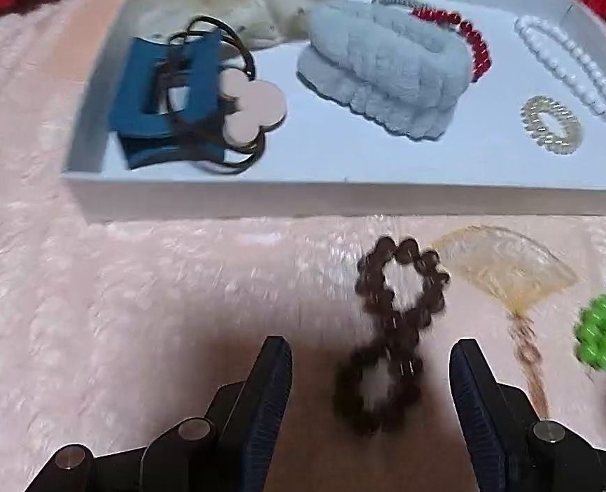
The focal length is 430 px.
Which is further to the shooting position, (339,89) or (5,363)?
(339,89)

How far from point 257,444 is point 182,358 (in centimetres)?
7.7

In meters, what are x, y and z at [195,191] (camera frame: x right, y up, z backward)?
(-0.041, 0.020, -0.160)

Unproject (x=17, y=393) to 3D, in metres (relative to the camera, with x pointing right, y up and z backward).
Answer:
(-0.113, -0.056, -0.134)

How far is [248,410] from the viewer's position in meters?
0.086

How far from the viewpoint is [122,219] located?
0.172 metres

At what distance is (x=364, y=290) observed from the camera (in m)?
0.167

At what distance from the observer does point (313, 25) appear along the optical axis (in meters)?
0.188

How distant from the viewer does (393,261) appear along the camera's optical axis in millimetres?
174

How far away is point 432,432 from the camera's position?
0.141m

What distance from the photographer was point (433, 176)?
19.6 centimetres

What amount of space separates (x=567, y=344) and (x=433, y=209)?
0.087 metres

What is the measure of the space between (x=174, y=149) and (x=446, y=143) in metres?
0.132

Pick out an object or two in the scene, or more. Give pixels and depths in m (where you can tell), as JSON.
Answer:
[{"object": "shallow white tray", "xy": [375, 200], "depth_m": 0.174}, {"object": "grey fluffy scrunchie", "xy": [389, 71], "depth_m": 0.177}, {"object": "blue hair clip", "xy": [165, 99], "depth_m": 0.172}, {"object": "brown bead bracelet", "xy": [389, 337]}, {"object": "pink bedspread", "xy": [25, 337], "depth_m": 0.145}]

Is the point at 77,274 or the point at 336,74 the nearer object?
the point at 77,274

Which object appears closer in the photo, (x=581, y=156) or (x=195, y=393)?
(x=195, y=393)

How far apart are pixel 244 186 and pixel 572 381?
159mm

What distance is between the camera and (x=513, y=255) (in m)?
0.181
